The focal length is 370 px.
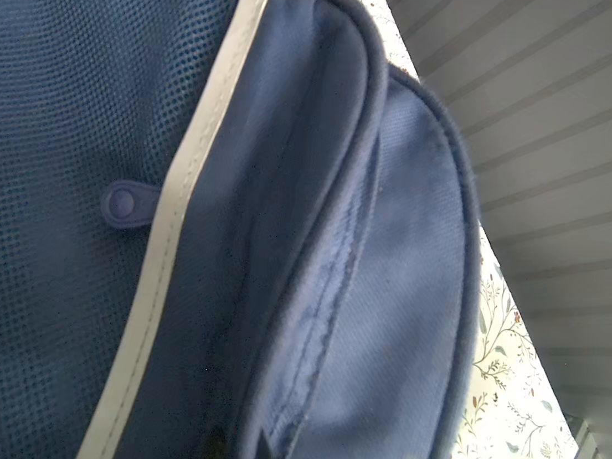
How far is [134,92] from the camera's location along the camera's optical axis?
10.1cm

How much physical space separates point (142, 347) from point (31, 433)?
39 mm

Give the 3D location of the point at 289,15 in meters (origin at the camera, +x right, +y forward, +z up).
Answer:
(-0.005, 0.100, 0.053)

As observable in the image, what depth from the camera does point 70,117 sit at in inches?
4.02

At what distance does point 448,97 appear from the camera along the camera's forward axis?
65.1 centimetres

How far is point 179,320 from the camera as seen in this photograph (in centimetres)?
10.2

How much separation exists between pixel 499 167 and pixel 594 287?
192 millimetres

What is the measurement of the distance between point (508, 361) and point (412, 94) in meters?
0.527

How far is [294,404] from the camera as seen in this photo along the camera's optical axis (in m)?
0.094

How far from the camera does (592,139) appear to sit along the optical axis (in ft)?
1.806

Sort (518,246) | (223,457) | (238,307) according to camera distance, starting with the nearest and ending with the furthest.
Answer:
1. (223,457)
2. (238,307)
3. (518,246)

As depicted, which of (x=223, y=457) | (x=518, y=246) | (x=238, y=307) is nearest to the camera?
(x=223, y=457)

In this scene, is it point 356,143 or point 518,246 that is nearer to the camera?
point 356,143

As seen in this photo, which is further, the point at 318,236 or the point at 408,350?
the point at 408,350

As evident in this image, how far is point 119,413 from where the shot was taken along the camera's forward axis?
9.7 cm

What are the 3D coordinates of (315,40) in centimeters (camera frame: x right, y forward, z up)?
(0.2, 10.0, 4.6)

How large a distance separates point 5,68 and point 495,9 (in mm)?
637

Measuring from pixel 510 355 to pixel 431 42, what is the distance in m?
0.448

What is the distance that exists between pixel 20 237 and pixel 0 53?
5.7cm

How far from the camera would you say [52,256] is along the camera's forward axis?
9.7 cm

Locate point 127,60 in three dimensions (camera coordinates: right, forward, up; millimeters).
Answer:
(-53, 103, 47)

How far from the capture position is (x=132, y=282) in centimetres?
10.3

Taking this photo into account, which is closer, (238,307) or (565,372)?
(238,307)
